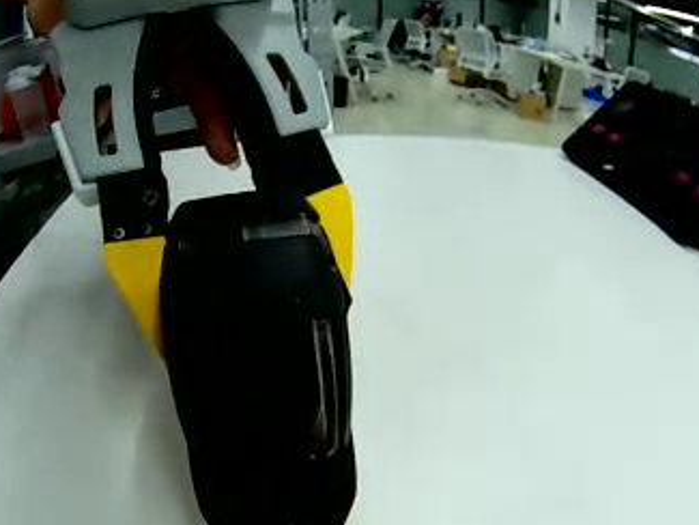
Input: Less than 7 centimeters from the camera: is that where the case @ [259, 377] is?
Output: No
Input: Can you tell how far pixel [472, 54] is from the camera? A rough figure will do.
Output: Roughly 398 centimeters
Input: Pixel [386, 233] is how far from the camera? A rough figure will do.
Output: Roughly 27 centimeters
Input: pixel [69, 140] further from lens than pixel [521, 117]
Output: No
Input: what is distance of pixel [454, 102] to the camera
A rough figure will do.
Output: Roughly 362 centimeters
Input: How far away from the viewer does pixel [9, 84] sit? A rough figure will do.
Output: Roughly 79 centimeters
